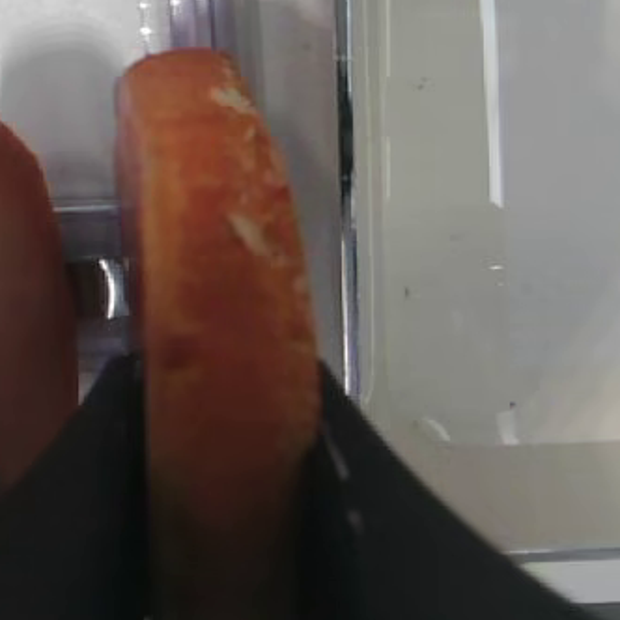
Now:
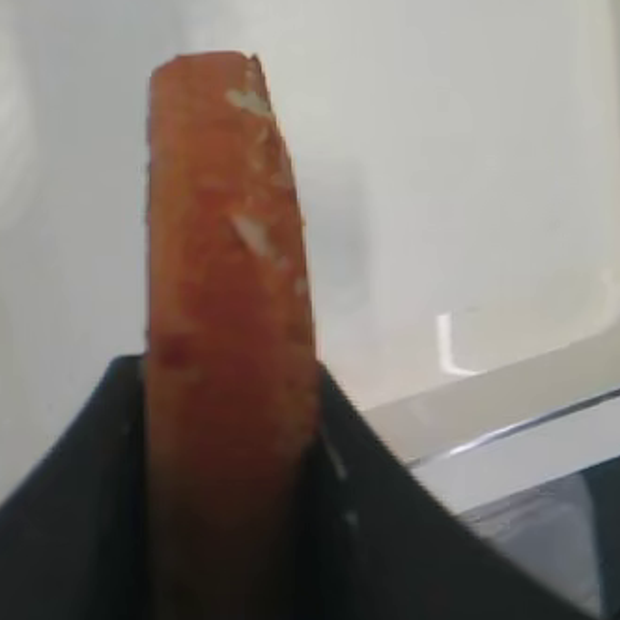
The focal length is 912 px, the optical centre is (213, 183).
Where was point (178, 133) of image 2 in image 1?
moved
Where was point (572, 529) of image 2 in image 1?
out of view
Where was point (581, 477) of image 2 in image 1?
out of view
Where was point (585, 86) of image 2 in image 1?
out of view
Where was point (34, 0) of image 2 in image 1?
out of view
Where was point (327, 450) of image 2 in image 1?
on the gripper
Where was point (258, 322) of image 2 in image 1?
moved
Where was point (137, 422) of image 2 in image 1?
on the gripper
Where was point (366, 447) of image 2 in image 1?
on the gripper
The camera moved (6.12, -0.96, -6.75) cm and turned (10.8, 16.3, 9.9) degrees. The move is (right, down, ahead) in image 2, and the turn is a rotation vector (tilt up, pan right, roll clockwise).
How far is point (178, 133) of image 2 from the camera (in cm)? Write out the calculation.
In image 1: it moved, so can't triangulate
Estimated depth ≈ 10.0 cm
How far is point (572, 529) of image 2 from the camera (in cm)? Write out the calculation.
In image 1: out of view, so can't triangulate
Estimated depth ≈ 32.3 cm
